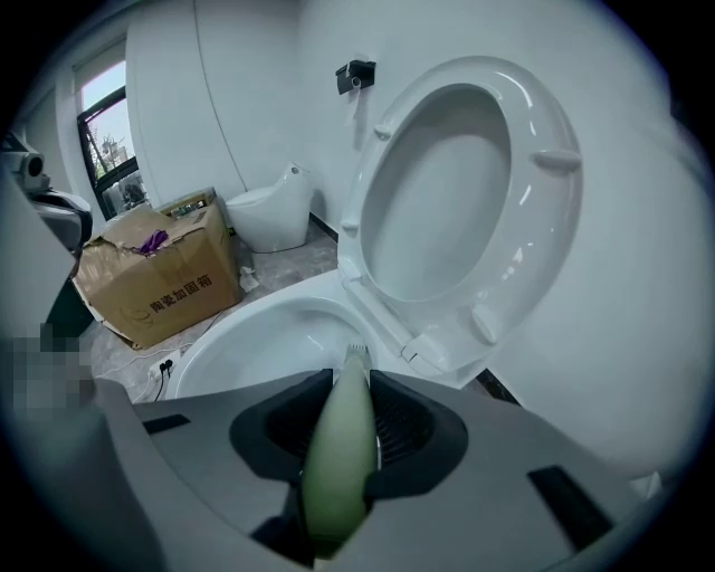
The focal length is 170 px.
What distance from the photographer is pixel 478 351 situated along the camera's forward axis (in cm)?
17.1

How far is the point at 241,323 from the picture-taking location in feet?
1.058

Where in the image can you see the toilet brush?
(341, 446)

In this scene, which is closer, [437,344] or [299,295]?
[437,344]

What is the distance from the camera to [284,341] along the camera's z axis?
414 mm

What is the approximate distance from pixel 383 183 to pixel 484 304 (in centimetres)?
24.5

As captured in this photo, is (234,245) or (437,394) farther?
(234,245)

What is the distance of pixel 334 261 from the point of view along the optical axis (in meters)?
1.196

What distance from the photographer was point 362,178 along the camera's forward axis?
0.904ft

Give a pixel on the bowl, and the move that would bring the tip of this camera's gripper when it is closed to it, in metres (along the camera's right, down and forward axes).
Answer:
(268,335), offset (-0.202, 0.062, 0.275)

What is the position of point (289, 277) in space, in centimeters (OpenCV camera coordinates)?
(-41.8, -7.4, 106.2)

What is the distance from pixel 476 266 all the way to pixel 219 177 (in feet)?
6.553

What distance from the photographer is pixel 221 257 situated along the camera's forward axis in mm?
713

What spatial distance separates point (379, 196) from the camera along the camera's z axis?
0.913ft

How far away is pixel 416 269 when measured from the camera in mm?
289

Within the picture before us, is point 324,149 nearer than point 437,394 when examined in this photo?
No

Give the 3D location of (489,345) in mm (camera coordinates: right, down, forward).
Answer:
(154, 64, 156)

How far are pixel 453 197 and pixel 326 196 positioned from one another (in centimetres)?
126.3

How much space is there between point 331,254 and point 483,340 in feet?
3.945
